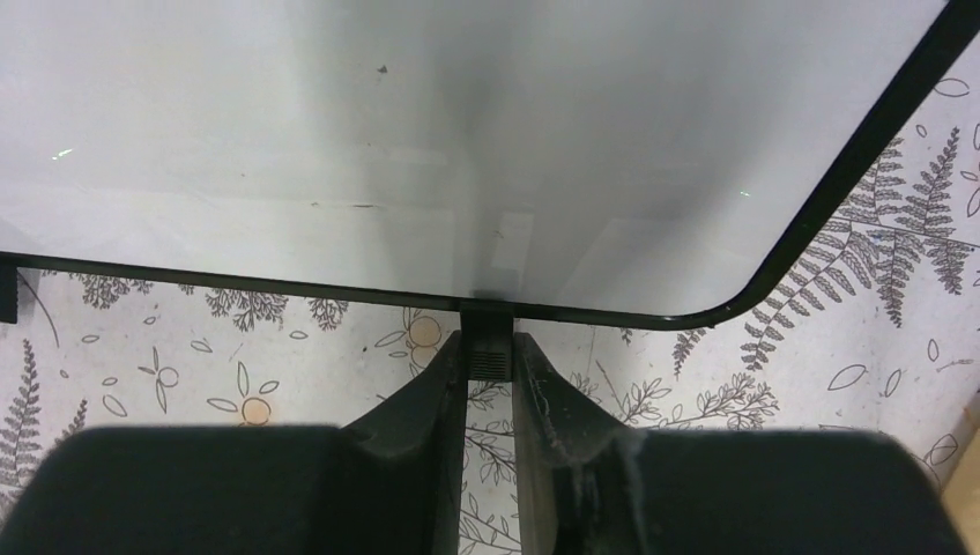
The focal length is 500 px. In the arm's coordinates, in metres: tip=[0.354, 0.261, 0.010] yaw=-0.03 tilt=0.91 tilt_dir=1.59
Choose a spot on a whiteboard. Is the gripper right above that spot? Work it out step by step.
Whiteboard: pixel (546, 153)
Where the gripper would land: (492, 344)
Offset right in the image ~ 0.015 m
Offset up in the image ~ 0.038 m
Image right, in the arm's axes = (cos(yaw), sin(yaw)) = (cos(-0.03), sin(-0.03)) = (1.000, -0.030)
Image up, in the arm's axes = (-sin(yaw), cos(yaw)) = (0.030, 1.000)
Move = offset right * image right + offset up * image up = 0.015 * (1.000, -0.030) + 0.038 * (0.030, 1.000) = (0.016, 0.038) m
New position = tip + move = (0.354, 0.261) + (0.016, 0.038) = (0.370, 0.299) m
Distance to move = sqrt(0.016**2 + 0.038**2) = 0.041 m
Lined up (within 0.02 m)? 0.041 >= 0.02, so no
